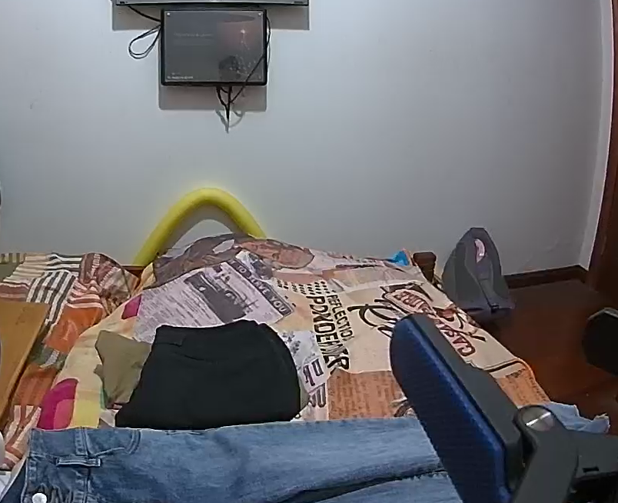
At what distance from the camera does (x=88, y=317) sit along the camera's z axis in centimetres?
109.3

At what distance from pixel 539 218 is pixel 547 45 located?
847 millimetres

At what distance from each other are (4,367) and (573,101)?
8.367ft

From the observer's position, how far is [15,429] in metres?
0.65

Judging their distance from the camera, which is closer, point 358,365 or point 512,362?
point 358,365

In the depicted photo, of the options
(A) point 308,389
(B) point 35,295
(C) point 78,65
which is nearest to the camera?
(A) point 308,389

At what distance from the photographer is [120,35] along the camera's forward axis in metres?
1.55

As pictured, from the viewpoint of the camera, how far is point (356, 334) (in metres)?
0.91

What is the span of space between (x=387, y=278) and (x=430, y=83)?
114.5 cm

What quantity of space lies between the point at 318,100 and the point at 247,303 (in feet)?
3.59

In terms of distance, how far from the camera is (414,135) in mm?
1947

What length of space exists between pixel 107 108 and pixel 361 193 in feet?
3.58

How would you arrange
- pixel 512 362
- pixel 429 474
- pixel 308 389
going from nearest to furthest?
pixel 429 474 < pixel 308 389 < pixel 512 362

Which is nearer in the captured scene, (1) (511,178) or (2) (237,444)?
(2) (237,444)

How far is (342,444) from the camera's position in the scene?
55.3 cm

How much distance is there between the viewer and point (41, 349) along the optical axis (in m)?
0.95

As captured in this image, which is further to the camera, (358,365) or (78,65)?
(78,65)

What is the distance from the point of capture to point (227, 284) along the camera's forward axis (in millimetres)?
1019

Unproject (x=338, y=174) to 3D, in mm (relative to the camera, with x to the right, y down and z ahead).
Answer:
(125, -312, 1931)

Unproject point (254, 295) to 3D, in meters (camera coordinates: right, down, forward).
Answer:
(-0.114, 0.094, 1.001)

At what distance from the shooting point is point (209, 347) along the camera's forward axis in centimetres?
75.6

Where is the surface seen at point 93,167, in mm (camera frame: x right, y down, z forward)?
(-839, -323, 1697)

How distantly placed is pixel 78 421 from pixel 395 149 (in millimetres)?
1654
